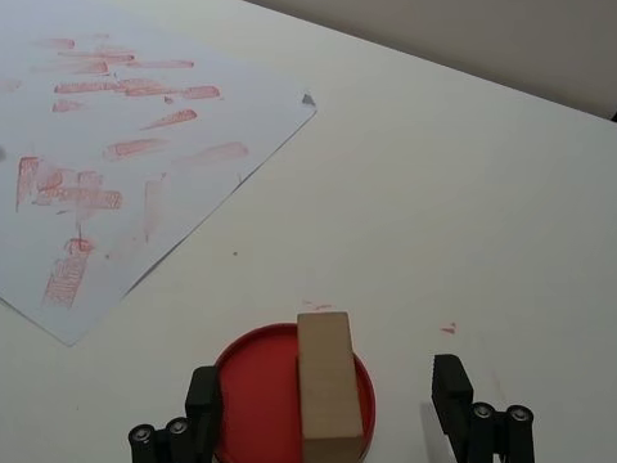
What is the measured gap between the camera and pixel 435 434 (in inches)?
7.76

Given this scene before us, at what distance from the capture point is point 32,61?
0.322m

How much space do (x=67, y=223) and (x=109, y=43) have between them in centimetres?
15.9

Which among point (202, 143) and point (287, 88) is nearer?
point (202, 143)

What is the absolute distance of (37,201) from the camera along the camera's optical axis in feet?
0.827

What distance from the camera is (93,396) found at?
0.636 ft

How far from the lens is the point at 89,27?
1.165ft

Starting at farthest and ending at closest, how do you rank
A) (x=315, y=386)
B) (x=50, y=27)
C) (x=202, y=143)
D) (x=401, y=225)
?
1. (x=50, y=27)
2. (x=202, y=143)
3. (x=401, y=225)
4. (x=315, y=386)

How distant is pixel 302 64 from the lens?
35.7 cm

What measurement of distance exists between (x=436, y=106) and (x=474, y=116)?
0.088 feet

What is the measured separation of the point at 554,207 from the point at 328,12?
0.756ft

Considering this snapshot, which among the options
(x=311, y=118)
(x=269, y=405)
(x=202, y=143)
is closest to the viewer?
(x=269, y=405)

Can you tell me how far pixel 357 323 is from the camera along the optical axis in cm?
22.7

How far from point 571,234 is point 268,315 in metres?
0.180

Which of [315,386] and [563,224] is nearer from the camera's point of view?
[315,386]

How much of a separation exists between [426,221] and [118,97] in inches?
7.79

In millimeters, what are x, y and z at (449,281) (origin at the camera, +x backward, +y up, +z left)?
(-250, -25, -70)

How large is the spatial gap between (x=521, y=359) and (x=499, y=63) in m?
0.245

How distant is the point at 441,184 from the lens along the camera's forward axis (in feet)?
0.967

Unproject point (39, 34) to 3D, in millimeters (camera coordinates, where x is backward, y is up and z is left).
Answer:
(-342, 132, 180)

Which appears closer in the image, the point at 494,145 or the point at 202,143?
the point at 202,143

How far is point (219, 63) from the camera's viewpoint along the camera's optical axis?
0.346m

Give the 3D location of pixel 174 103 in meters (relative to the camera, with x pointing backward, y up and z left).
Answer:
(-0.312, 0.078, 0.082)
